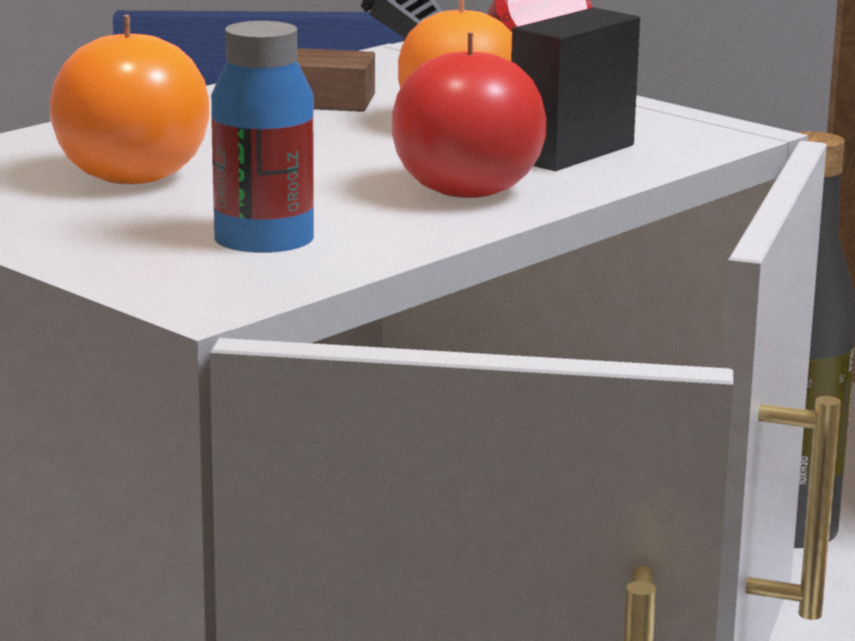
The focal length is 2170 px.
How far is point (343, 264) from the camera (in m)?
0.910
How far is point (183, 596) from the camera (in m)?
0.872
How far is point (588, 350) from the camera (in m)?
1.225
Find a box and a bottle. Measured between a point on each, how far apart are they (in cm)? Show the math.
Box: pixel (582, 82), depth ~ 103.9 cm
Bottle: pixel (262, 142), depth ~ 90.6 cm
Offset across the image ~ 14.8 cm
Depth offset = 103.9 - 90.6 = 13.3 cm
Total distance = sqrt(offset across the image**2 + depth offset**2) = sqrt(14.8**2 + 13.3**2) = 19.9 cm
